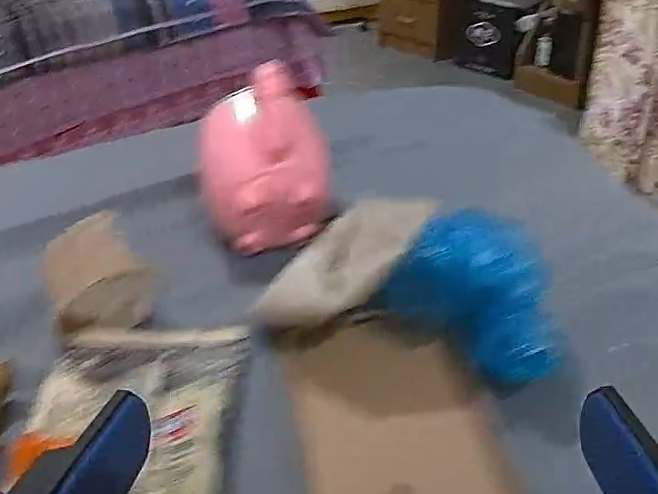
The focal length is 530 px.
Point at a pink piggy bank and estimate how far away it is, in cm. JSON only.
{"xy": [264, 183], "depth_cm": 26.6}
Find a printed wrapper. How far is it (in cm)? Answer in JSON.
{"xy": [166, 414], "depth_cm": 20.1}
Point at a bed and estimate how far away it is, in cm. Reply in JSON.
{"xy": [20, 63], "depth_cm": 85.6}
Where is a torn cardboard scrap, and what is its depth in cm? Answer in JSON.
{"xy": [97, 277], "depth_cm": 22.1}
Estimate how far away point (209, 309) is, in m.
0.259
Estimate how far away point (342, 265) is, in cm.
22.2
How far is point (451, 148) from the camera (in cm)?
39.5
